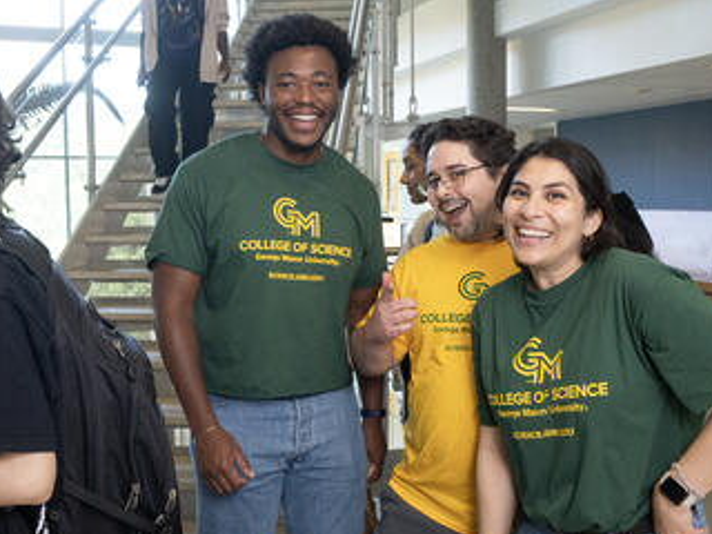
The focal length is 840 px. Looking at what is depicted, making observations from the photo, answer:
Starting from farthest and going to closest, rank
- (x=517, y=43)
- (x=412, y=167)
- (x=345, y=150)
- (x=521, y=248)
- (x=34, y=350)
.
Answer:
1. (x=517, y=43)
2. (x=345, y=150)
3. (x=412, y=167)
4. (x=521, y=248)
5. (x=34, y=350)

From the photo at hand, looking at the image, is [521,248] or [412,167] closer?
[521,248]

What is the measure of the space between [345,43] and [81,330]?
1.15 m

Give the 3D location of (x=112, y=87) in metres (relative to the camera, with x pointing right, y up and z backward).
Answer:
(-1.46, 1.07, -4.99)

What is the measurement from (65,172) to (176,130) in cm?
65

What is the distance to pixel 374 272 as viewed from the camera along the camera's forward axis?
2014 mm

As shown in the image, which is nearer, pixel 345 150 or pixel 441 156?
pixel 441 156

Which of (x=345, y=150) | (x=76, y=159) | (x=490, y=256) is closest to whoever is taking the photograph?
(x=490, y=256)

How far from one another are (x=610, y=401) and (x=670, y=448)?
6.1 inches

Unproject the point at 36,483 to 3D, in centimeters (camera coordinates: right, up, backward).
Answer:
(-39, -27, -102)

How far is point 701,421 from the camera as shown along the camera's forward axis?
1.56m

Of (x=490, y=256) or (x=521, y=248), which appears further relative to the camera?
(x=490, y=256)

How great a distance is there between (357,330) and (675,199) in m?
10.1

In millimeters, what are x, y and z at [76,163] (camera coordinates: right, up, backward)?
(-1551, 576, -4635)

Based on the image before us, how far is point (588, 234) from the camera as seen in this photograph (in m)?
1.55

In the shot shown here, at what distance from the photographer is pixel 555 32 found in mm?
8829

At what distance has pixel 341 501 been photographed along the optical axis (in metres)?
1.91

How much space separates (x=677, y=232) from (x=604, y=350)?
8669mm

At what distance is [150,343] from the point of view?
13.7 ft

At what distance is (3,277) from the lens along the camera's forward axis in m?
1.02

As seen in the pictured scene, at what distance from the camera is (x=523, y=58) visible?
9.46m

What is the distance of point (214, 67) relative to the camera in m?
4.39

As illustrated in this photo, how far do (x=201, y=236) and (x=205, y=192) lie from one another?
0.32ft
